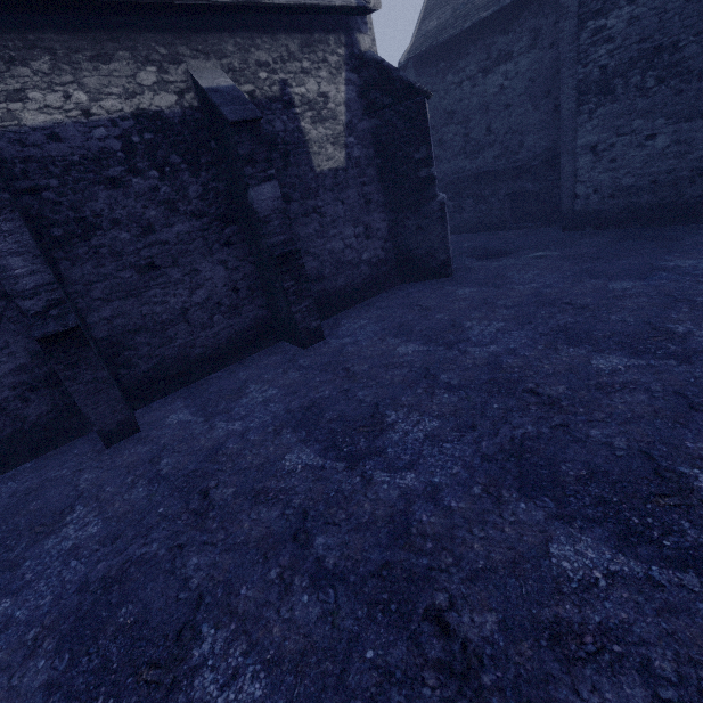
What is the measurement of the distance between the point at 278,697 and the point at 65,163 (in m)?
8.22

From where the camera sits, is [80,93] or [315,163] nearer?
[80,93]

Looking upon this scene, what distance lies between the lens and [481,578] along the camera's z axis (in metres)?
3.10

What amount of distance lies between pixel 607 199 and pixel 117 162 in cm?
1314

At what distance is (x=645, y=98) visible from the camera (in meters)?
9.67

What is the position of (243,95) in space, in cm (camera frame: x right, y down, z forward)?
(-216, -511, 721)

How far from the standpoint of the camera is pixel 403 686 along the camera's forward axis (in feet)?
8.44

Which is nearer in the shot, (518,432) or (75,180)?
(518,432)

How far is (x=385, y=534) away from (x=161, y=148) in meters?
7.93

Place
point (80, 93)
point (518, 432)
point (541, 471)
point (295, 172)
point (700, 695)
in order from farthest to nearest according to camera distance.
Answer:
1. point (295, 172)
2. point (80, 93)
3. point (518, 432)
4. point (541, 471)
5. point (700, 695)

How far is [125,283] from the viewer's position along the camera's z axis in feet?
23.7

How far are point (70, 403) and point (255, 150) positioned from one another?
6.15 metres

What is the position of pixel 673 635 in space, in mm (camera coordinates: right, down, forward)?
(2165, 1905, 2483)

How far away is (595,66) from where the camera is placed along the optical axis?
10.2 metres

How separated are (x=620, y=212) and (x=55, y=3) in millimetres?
14064

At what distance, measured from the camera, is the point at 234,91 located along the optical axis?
7.19m

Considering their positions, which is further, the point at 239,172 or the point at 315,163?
the point at 315,163

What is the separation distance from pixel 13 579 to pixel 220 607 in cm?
297

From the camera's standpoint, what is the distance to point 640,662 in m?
2.40

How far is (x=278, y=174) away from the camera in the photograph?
8.62m

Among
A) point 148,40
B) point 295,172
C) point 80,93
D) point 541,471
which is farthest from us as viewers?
point 295,172

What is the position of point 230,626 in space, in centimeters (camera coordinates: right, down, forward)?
(-107, 242, 323)

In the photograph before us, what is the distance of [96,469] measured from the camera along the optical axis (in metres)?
6.06
